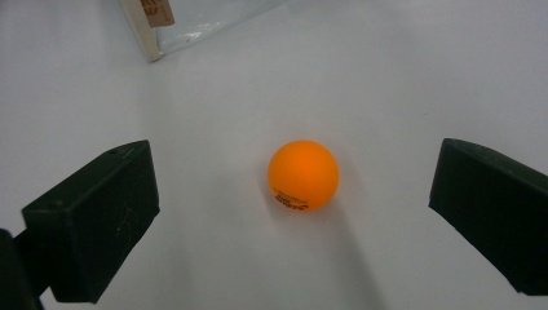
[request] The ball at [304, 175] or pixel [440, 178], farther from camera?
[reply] the ball at [304, 175]
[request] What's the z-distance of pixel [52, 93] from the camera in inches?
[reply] 8.5 inches
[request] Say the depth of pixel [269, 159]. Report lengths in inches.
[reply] 7.3 inches
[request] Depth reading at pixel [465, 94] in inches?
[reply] 7.6 inches
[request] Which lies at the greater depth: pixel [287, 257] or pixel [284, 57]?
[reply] pixel [284, 57]
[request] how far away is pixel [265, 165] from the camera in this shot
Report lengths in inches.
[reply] 7.2 inches
